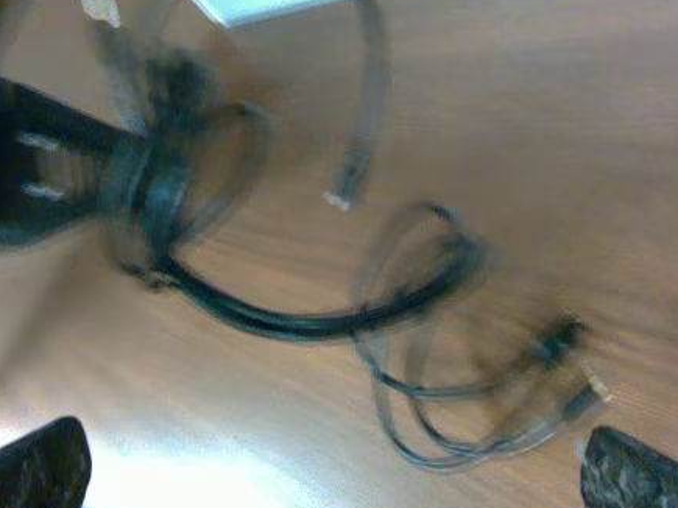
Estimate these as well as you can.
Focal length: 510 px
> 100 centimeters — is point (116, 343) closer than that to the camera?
yes
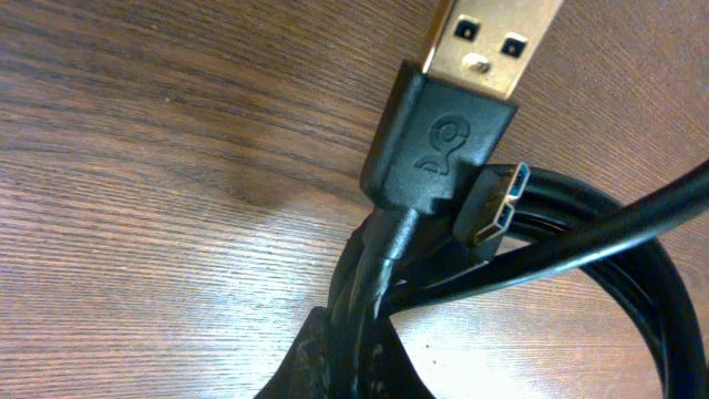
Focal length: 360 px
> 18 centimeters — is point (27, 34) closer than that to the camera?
yes
